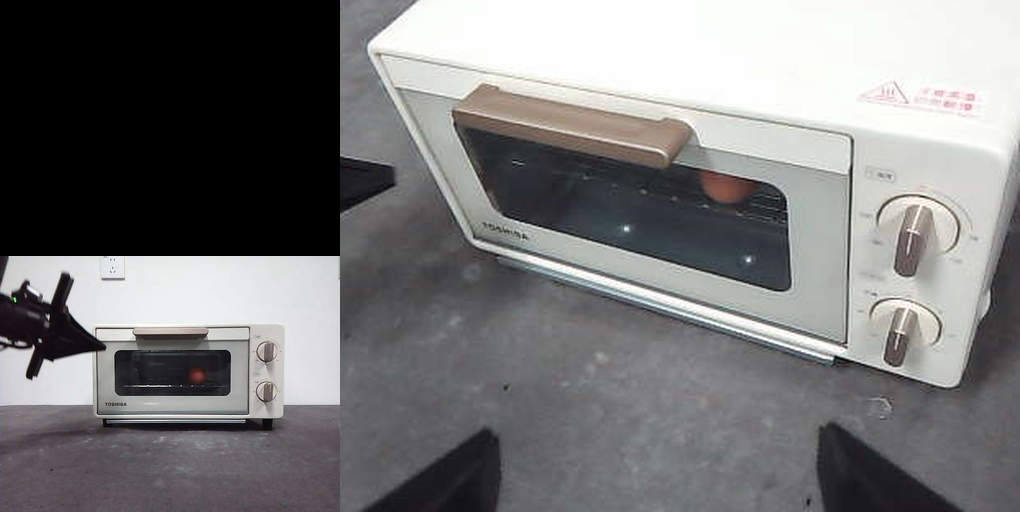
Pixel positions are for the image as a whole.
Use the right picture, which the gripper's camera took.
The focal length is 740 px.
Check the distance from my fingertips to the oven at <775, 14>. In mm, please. roughly 316 millimetres
